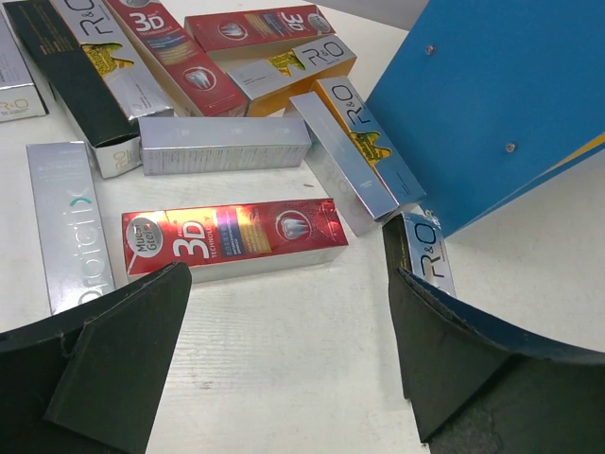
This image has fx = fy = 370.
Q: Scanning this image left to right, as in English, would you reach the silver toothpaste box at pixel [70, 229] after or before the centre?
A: before
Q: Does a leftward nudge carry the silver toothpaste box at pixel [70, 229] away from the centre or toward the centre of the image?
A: away from the centre
